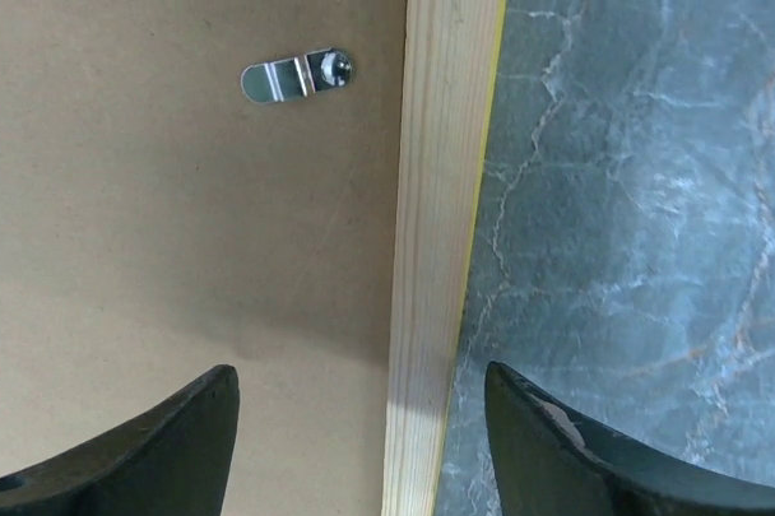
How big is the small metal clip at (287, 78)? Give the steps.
Physical size ≈ 2.4 cm
Edges: (242, 89), (352, 64)
Size in the image = √((352 - 242)² + (89 - 64)²) = 113 px
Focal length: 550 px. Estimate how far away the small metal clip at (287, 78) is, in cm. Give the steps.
Depth = focal length × physical size / size in the image = 550 × 2.4 / 113 = 11.7 cm
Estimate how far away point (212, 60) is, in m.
0.113
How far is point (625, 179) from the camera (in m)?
0.115
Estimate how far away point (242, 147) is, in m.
0.122
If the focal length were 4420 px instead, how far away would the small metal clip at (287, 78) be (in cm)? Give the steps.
Depth = focal length × physical size / size in the image = 4420 × 2.4 / 113 = 93.9 cm
